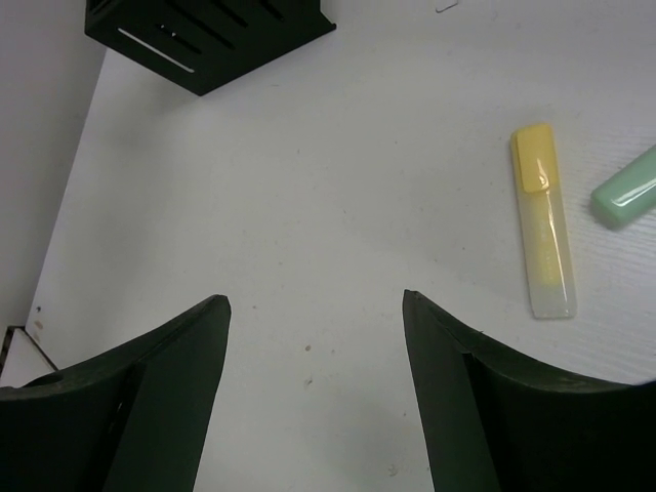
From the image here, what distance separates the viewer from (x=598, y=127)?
0.771 ft

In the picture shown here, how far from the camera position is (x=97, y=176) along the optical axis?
57.1cm

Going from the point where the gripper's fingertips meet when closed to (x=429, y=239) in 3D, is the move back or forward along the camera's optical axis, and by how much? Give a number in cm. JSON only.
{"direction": "forward", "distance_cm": 13.5}

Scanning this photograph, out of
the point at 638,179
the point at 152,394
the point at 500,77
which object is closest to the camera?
the point at 152,394

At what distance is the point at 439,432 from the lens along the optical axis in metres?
0.10

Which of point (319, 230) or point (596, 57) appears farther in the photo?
point (319, 230)

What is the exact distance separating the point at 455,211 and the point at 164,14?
0.29m

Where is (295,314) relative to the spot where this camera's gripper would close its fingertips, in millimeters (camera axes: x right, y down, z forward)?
(-23, 35, 191)

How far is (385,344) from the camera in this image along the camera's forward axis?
291mm

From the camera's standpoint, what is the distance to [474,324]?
0.26 m

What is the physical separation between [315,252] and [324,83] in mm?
152

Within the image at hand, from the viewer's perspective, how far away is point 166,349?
0.09m

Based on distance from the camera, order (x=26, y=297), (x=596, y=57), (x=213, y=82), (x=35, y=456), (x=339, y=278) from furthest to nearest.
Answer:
(x=26, y=297) > (x=213, y=82) > (x=339, y=278) > (x=596, y=57) > (x=35, y=456)

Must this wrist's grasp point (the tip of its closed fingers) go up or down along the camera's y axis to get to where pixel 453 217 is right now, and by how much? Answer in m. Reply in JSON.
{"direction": "up", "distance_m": 0.040}

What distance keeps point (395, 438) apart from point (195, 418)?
0.20 metres

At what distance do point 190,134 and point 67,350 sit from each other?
0.35m

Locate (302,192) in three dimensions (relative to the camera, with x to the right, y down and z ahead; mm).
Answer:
(-24, -50, 355)

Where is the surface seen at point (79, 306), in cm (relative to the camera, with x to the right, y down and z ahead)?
(-34.1, 7.9, 54.6)

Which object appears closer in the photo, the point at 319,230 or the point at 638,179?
the point at 638,179

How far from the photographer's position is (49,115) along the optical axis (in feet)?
2.10

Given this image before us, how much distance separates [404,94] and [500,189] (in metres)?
0.11

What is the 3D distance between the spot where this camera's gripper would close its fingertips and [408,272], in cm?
15.3

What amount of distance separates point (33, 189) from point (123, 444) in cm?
73.1

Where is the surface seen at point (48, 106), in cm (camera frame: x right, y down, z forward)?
(-44.6, -22.7, 63.5)

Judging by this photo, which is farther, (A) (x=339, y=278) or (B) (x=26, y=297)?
(B) (x=26, y=297)

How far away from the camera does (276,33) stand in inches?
14.32

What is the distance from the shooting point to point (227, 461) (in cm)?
35.9
